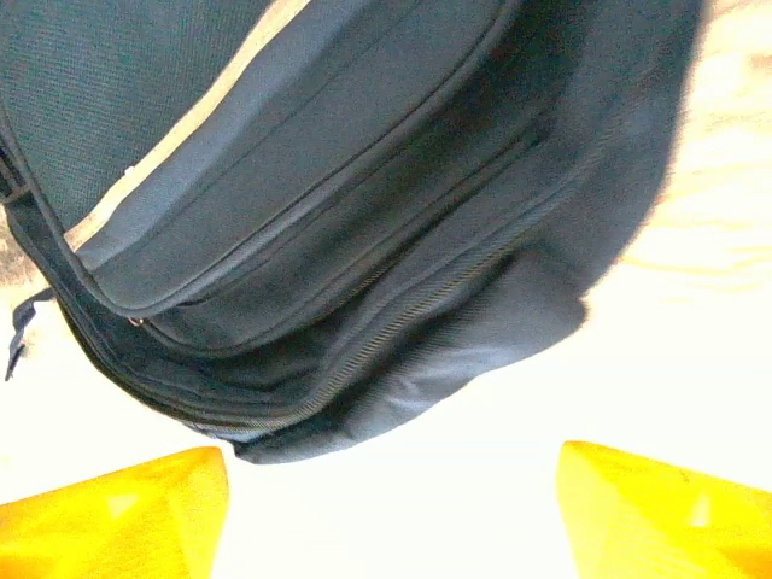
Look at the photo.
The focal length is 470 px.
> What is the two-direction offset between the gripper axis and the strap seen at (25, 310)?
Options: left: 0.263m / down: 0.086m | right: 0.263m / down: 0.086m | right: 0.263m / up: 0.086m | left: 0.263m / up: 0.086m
left: 0.263m / down: 0.086m
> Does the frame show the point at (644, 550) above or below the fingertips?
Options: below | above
below
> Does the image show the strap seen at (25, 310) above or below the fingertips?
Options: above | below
above
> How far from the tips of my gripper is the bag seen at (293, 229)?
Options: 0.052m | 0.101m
0.101m
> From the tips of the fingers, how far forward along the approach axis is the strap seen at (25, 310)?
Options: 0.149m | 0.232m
0.232m
